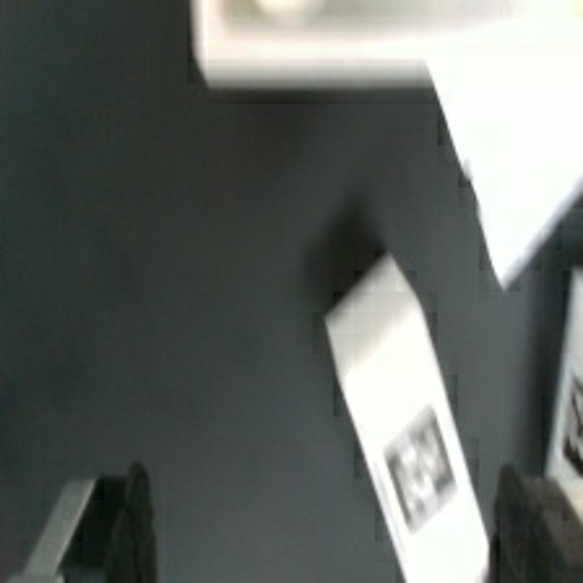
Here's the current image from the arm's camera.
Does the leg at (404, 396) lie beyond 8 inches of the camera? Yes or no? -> No
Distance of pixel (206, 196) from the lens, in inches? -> 6.1 inches
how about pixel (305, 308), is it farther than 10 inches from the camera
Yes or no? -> No
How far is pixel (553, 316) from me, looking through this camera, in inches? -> 6.8 inches
